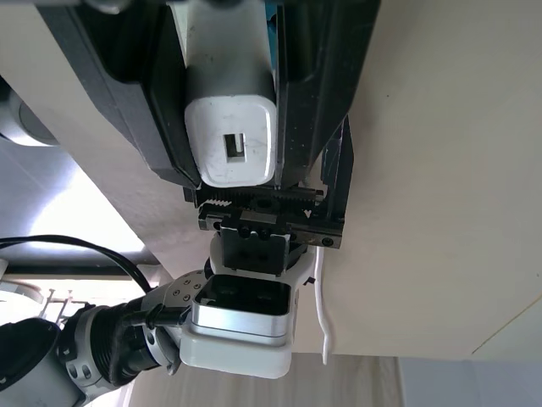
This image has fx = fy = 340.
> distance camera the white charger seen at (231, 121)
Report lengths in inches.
The white charger seen at (231, 121) sits about 3.0 inches away.
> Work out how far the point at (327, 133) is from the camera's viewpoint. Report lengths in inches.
Roughly 2.9 inches from the viewpoint.
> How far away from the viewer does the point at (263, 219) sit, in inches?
Approximately 6.7 inches.
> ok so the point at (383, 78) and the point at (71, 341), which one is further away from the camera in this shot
The point at (71, 341) is further away.
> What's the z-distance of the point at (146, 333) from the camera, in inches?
That's 9.0 inches.
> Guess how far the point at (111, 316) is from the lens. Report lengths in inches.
10.1 inches.
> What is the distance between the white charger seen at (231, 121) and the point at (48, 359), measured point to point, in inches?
~10.0 inches
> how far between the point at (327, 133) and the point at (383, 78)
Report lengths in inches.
That's roughly 4.6 inches.
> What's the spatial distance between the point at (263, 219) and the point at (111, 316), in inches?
Approximately 6.6 inches.
